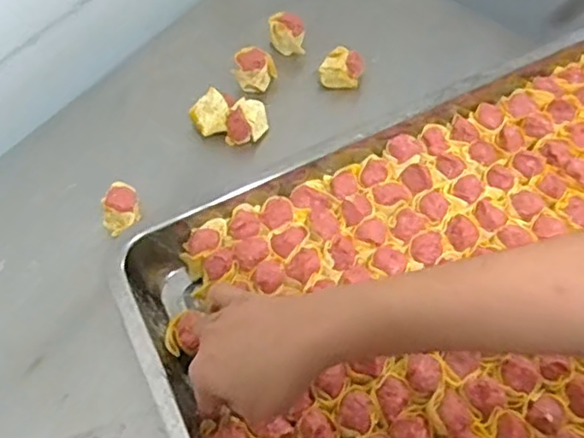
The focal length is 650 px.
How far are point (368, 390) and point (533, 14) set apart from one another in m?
0.65

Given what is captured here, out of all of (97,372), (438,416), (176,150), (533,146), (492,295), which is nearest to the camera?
(492,295)

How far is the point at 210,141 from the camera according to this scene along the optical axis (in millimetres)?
614

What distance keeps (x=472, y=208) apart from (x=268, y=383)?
247 millimetres

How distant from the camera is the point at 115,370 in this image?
0.50 m

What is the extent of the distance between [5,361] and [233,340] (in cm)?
22.6

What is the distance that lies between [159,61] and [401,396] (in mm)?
378

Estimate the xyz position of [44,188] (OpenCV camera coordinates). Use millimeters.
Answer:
(-223, -28, 578)

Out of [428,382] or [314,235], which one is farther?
[314,235]

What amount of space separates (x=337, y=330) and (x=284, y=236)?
176 millimetres

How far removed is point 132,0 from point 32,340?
0.36 m

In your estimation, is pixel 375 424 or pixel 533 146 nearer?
pixel 375 424

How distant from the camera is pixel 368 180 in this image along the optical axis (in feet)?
1.76

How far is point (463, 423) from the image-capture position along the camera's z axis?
43.8cm

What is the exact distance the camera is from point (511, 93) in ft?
1.89

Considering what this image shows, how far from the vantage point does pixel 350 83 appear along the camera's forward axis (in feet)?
2.05

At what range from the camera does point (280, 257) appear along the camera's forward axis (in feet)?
1.65

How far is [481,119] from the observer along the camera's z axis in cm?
56.8

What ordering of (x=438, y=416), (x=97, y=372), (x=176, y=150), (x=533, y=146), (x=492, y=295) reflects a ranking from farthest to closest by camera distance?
(x=176, y=150) > (x=533, y=146) > (x=97, y=372) > (x=438, y=416) > (x=492, y=295)

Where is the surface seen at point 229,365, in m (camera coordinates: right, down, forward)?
(-0.035, 0.083, 0.368)

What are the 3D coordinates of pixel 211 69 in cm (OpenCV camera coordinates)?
(-8.0, -14.8, 63.5)

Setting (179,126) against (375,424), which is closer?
(375,424)

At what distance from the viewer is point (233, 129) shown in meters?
0.59
